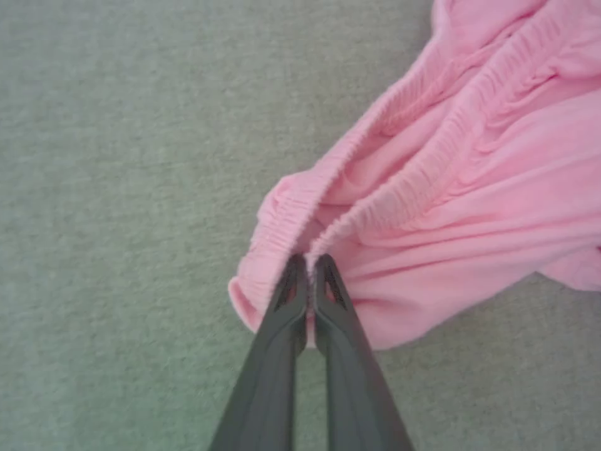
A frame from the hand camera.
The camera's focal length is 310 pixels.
From this vantage point, how far off is the gathered waistband at column 422, row 181? Tell me briefly.
103 millimeters from the camera.

Can you tell how far the point at column 447, row 131 is from the camera? Tell me briefly.
It's about 104 millimeters away.

Is the point at column 568, row 290 less than 290 millimeters out from the lens?
Yep.

Range to the point at column 584, row 300? Tell me briefly.
119 millimeters or so.

What distance separates the point at column 50, row 126 from the camera? Tell me briefly.
It's 118 millimeters away.

What's the depth of the point at column 225, row 176 in this frame? Tell me briefly.
116 millimeters from the camera.

